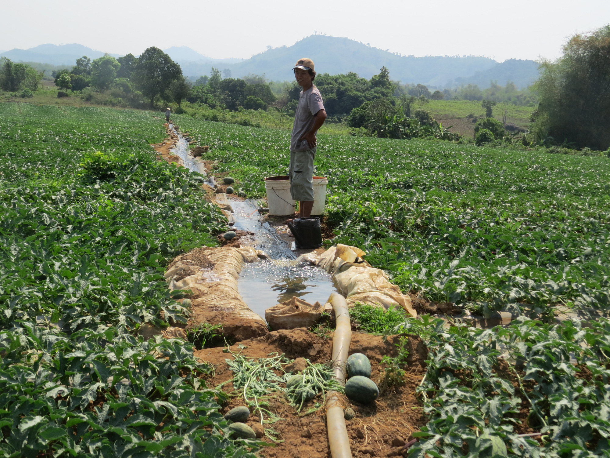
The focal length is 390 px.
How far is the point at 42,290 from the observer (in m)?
3.07

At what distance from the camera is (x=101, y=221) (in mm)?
5129

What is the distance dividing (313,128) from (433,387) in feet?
13.5

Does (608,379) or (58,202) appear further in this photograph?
(58,202)

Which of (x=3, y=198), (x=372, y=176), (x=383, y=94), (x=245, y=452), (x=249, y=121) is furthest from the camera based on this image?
(x=383, y=94)

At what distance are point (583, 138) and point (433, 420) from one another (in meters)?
46.0

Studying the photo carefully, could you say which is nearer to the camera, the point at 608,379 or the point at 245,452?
the point at 245,452

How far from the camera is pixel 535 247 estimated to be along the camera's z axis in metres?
4.93

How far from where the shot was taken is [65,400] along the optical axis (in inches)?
88.4

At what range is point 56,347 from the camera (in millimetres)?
2383

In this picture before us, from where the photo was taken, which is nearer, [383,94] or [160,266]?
[160,266]

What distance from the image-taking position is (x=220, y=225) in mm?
6723

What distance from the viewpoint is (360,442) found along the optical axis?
232cm

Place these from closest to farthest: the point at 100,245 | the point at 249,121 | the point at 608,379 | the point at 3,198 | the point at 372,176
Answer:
the point at 608,379 < the point at 100,245 < the point at 3,198 < the point at 372,176 < the point at 249,121

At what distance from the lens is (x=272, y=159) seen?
1355 centimetres

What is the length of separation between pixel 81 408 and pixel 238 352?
3.97ft

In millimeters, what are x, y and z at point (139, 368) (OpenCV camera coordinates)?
(-994, 833, 2350)

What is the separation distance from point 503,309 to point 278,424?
245cm

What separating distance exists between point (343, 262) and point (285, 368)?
211 cm

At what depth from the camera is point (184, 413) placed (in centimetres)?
215

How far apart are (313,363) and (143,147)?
1430 cm

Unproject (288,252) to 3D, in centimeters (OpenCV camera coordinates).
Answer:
(-24, 36, 596)

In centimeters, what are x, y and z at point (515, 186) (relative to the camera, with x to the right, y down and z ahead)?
(573, -115, 1069)
